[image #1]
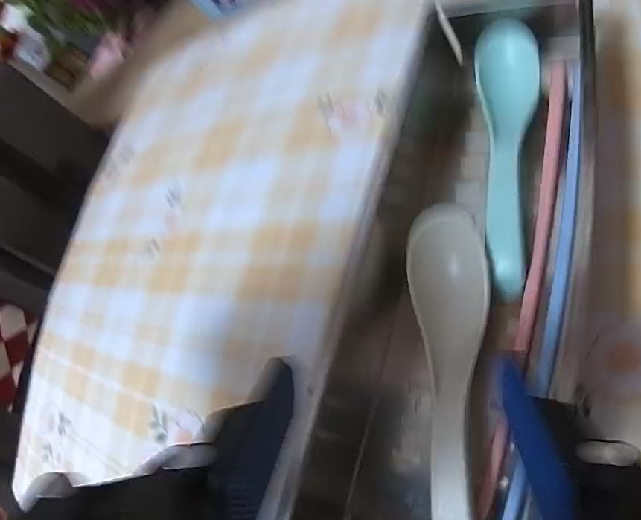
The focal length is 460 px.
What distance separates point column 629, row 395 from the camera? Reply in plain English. The depth of point column 629, row 395 is 5.5 inches.
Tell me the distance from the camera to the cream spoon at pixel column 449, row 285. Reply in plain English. From where the picture was taken, the cream spoon at pixel column 449, row 285 is about 7.3 inches away.
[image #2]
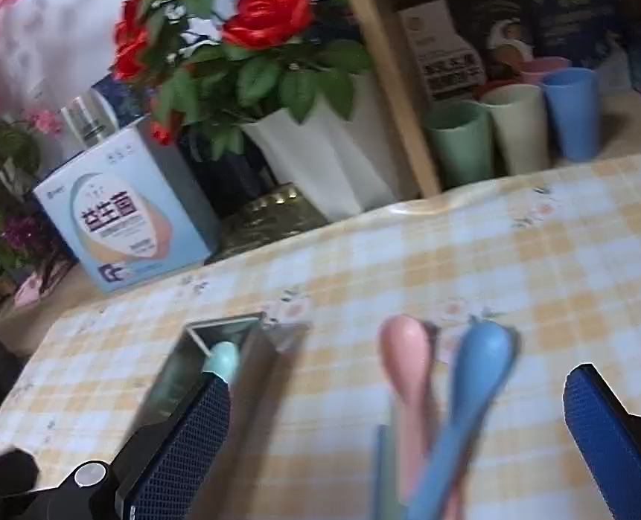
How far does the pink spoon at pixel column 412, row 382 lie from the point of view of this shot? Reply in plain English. Seen from the camera, the pink spoon at pixel column 412, row 382 lies at a depth of 12.0 inches.
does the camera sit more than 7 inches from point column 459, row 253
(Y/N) Y.
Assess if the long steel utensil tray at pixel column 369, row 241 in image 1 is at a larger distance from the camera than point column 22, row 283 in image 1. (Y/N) N.
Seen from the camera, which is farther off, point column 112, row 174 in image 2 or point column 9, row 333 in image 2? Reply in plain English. Comparing point column 9, row 333 in image 2 and point column 112, row 174 in image 2, the more distant object is point column 9, row 333 in image 2.
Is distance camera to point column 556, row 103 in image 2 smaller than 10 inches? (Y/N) N.
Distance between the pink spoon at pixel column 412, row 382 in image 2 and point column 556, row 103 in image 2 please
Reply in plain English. The segment joining the pink spoon at pixel column 412, row 382 in image 2 and point column 556, row 103 in image 2 has a length of 14.3 inches.
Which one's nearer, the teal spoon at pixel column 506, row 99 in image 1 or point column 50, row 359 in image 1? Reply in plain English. In the depth comparison of the teal spoon at pixel column 506, row 99 in image 1 and point column 50, row 359 in image 1, the closer one is the teal spoon at pixel column 506, row 99 in image 1.
